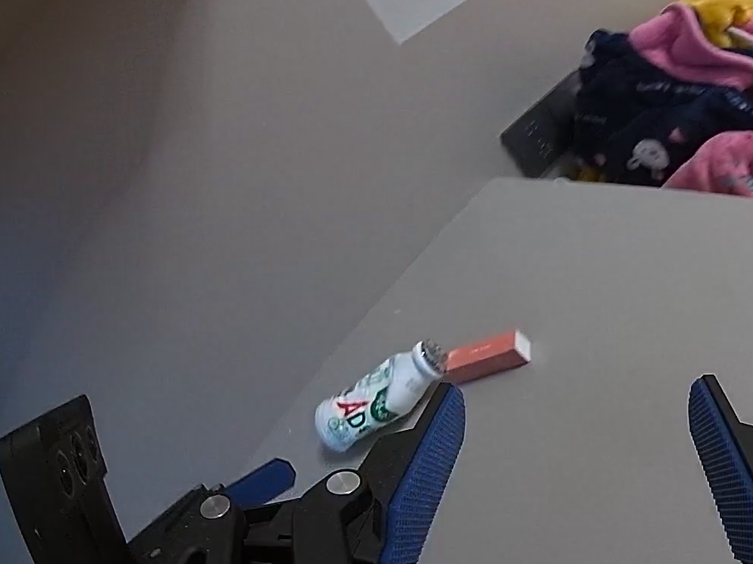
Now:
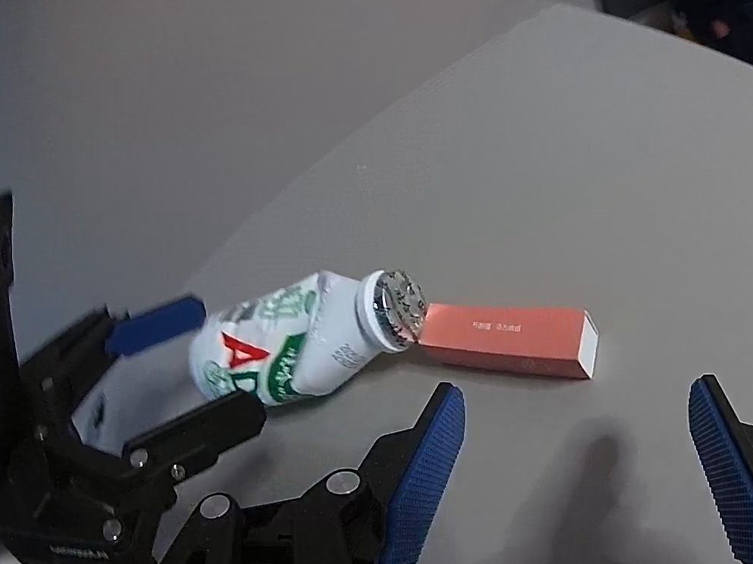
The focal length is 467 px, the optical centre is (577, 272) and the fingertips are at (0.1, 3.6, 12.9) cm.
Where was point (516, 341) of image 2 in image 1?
[488, 351]
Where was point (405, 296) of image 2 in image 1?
[436, 351]
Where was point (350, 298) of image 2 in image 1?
[409, 359]
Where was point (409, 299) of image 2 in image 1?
[438, 352]
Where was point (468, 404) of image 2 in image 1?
[466, 402]
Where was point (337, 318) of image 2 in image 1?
[404, 371]
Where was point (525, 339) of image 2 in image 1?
[492, 349]
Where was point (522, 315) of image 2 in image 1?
[491, 339]
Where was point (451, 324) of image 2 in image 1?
[460, 355]
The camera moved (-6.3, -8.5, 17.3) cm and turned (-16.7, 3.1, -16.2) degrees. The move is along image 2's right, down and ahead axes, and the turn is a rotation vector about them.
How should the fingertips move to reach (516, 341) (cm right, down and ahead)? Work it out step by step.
Match in image 1: (488, 351)
Lens distortion: small
Without the rotation = (488, 351) rotated by (16.7, -3.1, 16.2) degrees = (462, 184)
Disparity in y = 184 - 341 = -157 px
Pixels from centre = 184 - 272 = -88 px
Depth = (focal length * move down - pixels from centre * move ahead) / disparity = (467 * (-8.5) - (-88) * 17.3) / (-157) = (-3969.5 - (-1522.4)) / (-157) = -2447.1 / (-157) = 15.6 cm
Right of the camera = (x - centre x) * depth / focal length = (516 - 577) * 15.6 / 467 = -2.0 cm
Down from the camera = (y - centre y) * depth / focal length = (341 - 272) * 15.6 / 467 = 2.3 cm
Offset = (right, down, depth) - fingertips = (-2.0, 2.3, 15.6) - (0.1, 3.6, 12.9) = (-2.1, -1.3, 2.7) cm
Is that point where the fingertips would close? no
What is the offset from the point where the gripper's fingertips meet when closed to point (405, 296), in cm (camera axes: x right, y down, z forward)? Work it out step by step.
Match in image 1: (436, 351)
Lens distortion: small
Without the rotation = (436, 351) rotated by (16.7, -3.1, 16.2) degrees = (410, 168)
Disparity in y = 168 - 296 = -128 px
Pixels from centre = 168 - 272 = -104 px
Depth = (focal length * move down - pixels from centre * move ahead) / disparity = (467 * (-8.5) - (-104) * 17.3) / (-128) = (-3969.5 - (-1799.2)) / (-128) = -2170.3 / (-128) = 17.0 cm
Right of the camera ≈ -6.6 cm
Down from the camera ≈ 0.9 cm
Offset = (right, down, depth) - fingertips = (-6.6, 0.9, 17.0) - (0.1, 3.6, 12.9) = (-6.7, -2.7, 4.1) cm
Is that point where the fingertips would close? no
